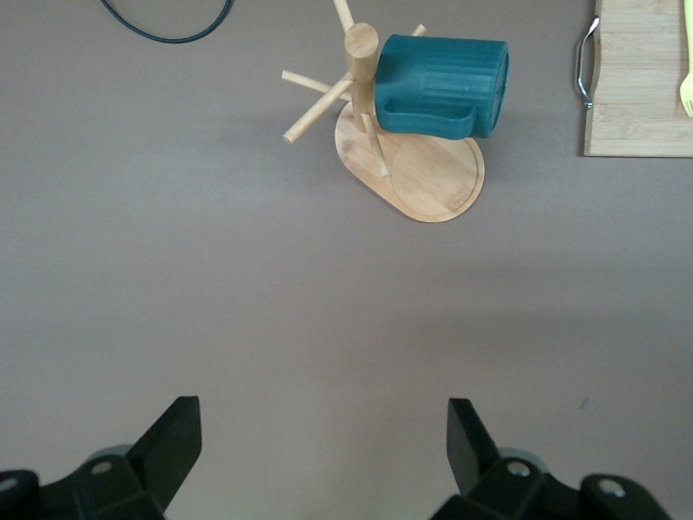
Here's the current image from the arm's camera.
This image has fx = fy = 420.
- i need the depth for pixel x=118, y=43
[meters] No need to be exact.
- About 0.58 meters.
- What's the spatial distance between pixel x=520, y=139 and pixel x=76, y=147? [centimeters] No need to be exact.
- About 63 centimeters.
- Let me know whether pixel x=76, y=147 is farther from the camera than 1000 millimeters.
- Nope.
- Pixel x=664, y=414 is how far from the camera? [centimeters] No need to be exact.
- About 62 centimeters.
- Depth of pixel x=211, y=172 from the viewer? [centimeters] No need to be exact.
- About 59 centimeters.
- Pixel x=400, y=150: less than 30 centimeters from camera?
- Nope.
